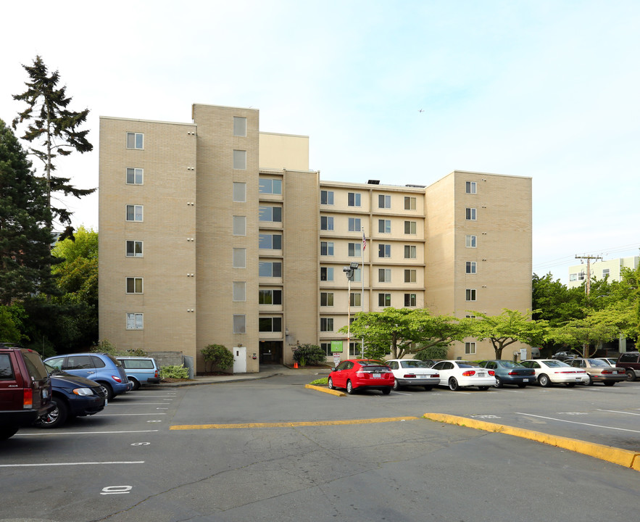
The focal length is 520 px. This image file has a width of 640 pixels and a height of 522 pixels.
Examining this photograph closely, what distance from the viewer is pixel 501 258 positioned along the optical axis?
5116 centimetres

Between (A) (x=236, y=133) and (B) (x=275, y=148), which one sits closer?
(A) (x=236, y=133)

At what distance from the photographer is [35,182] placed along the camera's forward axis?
33.3 metres

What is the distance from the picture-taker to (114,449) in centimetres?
990

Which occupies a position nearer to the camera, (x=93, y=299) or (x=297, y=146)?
(x=93, y=299)

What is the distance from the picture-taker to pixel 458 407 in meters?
17.2

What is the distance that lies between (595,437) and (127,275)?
114ft

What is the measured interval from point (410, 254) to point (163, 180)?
89.4 ft

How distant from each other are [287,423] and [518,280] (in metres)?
43.7

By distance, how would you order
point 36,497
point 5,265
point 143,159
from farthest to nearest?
point 143,159, point 5,265, point 36,497

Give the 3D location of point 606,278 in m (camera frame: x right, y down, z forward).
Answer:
(31.12, 1.85, 56.56)

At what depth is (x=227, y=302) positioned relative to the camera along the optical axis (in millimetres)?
42969

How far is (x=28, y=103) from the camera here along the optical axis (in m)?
41.8

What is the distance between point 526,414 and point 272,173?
38.9m

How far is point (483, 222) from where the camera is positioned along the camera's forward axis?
50656 mm

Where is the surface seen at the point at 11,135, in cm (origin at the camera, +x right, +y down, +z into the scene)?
(-1882, -767, 3172)

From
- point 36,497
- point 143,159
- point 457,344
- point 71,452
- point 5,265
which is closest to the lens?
point 36,497

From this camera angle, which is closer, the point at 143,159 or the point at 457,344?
the point at 143,159

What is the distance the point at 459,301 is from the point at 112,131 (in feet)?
109

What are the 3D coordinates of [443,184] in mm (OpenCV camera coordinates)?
(12359, -7670, 52188)

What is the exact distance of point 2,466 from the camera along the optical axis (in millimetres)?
8445

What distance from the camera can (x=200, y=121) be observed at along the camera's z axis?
42.9 m

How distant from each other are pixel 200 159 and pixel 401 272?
24137 mm
